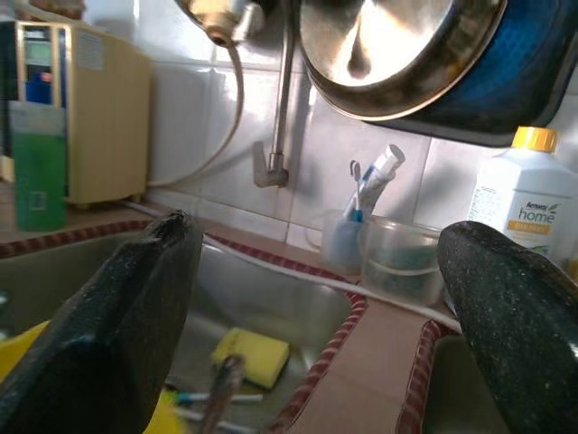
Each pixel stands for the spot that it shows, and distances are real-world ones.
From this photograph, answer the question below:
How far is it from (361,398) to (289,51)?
467 mm

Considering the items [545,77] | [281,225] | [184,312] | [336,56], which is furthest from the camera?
[281,225]

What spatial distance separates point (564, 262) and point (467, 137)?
0.632 feet

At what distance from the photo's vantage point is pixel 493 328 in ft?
0.25

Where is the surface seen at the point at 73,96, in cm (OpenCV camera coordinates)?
(-32.5, -17.1, 53.9)

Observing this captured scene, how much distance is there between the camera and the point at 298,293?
0.51 m

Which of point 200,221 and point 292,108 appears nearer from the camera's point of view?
point 292,108

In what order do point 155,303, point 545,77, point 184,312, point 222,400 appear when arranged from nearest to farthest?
point 155,303 < point 184,312 < point 222,400 < point 545,77

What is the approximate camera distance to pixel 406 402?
280mm

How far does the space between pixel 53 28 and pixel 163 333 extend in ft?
2.10

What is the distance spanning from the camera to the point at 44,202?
496 millimetres

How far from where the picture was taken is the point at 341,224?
19.62 inches

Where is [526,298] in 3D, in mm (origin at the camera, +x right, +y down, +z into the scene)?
(44, 17, 67)

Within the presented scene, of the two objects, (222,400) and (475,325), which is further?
(222,400)

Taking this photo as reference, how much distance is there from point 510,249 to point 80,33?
2.088ft

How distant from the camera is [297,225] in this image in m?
0.61

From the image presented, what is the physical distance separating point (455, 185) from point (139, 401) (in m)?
0.50

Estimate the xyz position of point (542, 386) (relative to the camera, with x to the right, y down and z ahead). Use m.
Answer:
(0.044, 0.031, 0.063)

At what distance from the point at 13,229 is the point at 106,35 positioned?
0.32 m

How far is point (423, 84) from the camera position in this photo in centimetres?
43.1

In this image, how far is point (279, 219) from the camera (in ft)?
2.03

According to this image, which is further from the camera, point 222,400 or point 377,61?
point 377,61

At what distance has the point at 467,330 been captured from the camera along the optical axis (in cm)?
8.7
